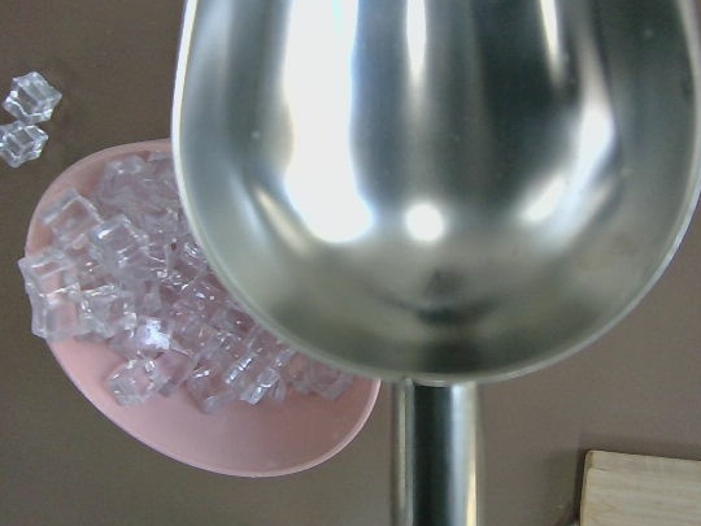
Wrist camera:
If I'm looking through this camera, how far away is the surface at (645,431) in centimetres?

37.3cm

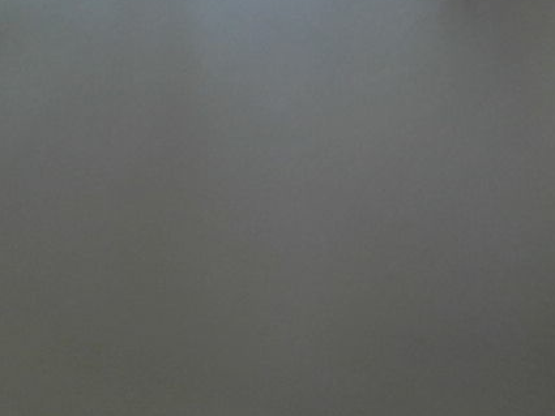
If I'm looking through this camera, how far away is the surface at (542,240) in centimetres?

28.1cm

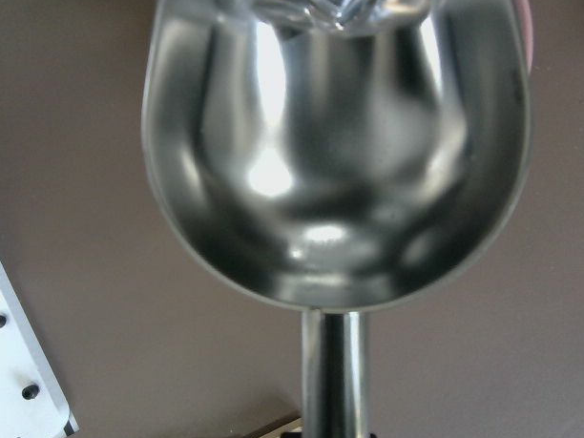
If I'm looking through this camera, how far away is the surface at (255,407) in centimetres?

34.1cm

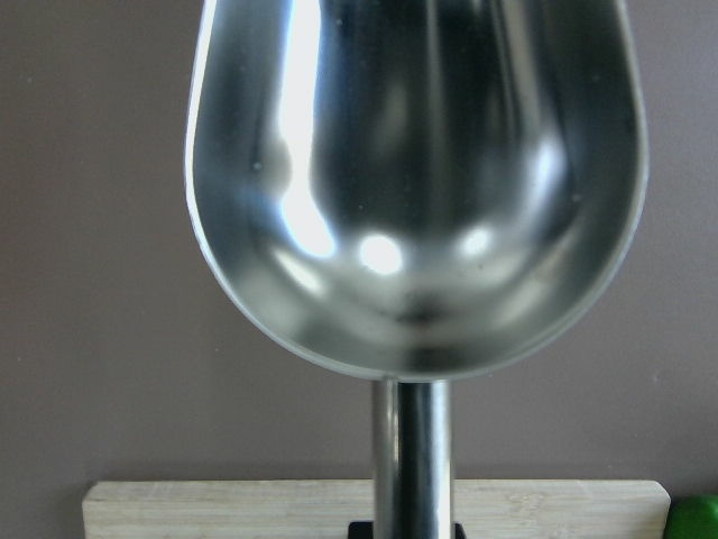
If I'm looking through this camera, how far away is the surface at (279,262) in centimetres?

12.2cm

